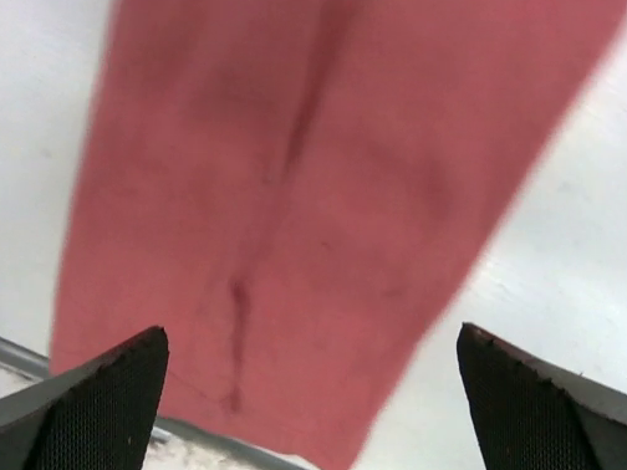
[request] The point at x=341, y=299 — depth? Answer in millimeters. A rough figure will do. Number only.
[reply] 304
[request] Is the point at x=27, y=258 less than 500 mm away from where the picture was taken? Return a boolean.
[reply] True
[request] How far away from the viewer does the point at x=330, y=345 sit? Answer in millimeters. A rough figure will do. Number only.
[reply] 315
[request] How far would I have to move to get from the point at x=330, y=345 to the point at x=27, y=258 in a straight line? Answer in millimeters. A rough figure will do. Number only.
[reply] 206
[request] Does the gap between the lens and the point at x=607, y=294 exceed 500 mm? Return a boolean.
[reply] False
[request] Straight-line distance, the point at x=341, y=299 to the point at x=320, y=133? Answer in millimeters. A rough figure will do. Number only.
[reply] 102
